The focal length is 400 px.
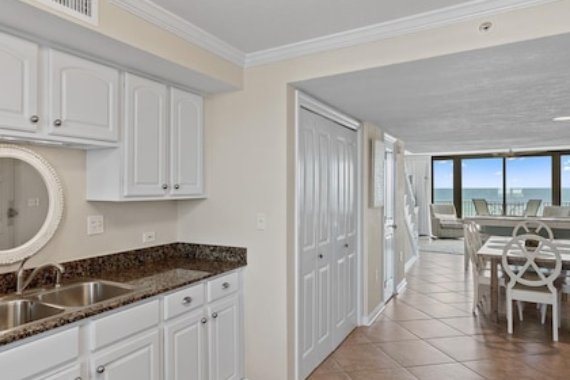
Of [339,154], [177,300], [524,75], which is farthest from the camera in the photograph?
[339,154]

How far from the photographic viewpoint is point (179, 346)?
222cm

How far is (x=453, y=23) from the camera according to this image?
86.0 inches

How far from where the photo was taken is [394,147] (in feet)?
18.7

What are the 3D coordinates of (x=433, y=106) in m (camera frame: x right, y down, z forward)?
(1.29, -0.74, 3.62)

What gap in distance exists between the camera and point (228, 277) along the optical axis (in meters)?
2.68

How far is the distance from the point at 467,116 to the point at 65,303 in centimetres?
397

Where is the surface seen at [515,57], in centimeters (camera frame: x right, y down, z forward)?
(127, -74, 232)

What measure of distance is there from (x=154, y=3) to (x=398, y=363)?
320 centimetres

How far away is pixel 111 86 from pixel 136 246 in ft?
3.75

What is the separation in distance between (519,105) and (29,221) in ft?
13.1

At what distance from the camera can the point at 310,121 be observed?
10.2ft

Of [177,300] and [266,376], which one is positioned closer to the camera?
[177,300]

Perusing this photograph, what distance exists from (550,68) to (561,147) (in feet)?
23.0

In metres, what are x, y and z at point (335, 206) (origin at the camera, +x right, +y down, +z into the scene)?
(0.44, 0.15, 3.58)

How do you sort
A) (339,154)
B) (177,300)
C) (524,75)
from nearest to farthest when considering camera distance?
(177,300), (524,75), (339,154)

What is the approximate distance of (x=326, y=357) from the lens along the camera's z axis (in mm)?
3433

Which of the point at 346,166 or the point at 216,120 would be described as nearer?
the point at 216,120

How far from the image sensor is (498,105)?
12.2 feet

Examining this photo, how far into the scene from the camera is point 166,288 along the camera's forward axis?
6.92ft

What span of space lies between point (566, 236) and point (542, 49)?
600 centimetres

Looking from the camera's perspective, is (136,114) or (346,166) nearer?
(136,114)

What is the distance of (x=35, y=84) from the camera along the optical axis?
1791 mm
